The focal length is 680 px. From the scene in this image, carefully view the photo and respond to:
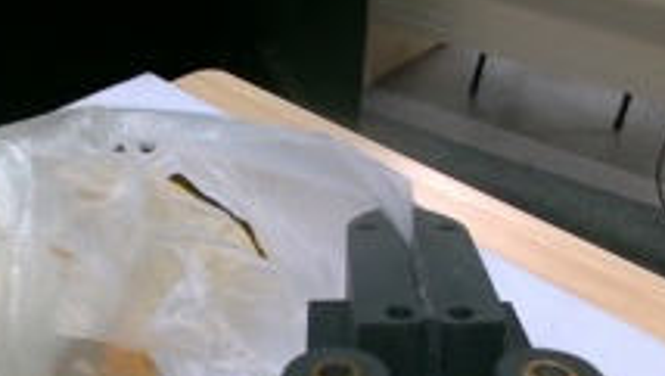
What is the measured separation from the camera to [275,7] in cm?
137.3

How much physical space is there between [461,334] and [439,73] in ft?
7.601

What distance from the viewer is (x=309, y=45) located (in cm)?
144.9

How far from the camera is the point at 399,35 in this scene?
7.255ft

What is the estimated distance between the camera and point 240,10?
1351 mm

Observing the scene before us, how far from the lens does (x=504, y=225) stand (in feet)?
1.505

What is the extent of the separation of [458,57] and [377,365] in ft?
7.948

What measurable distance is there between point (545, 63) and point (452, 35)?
266mm

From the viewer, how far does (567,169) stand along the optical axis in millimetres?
1825

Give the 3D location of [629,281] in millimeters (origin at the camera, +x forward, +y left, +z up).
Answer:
(410, -182, -57)

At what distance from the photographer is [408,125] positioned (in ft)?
6.781

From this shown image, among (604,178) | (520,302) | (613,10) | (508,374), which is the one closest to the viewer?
(508,374)

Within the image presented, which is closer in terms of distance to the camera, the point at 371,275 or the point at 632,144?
the point at 371,275

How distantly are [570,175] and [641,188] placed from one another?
0.180 metres

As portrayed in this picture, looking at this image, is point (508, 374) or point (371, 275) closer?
point (508, 374)

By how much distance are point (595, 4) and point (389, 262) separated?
1.550 m

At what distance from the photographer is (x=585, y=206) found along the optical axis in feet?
5.536

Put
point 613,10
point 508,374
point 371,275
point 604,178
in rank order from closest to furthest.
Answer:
point 508,374 < point 371,275 < point 613,10 < point 604,178

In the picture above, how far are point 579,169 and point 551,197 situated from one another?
0.157 m

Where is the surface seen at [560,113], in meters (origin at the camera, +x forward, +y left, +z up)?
(2.065, -0.696, 0.226)

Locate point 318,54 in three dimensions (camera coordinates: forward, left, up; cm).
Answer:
(147.0, 3.0, 28.6)

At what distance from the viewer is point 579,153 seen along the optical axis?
188.4 cm
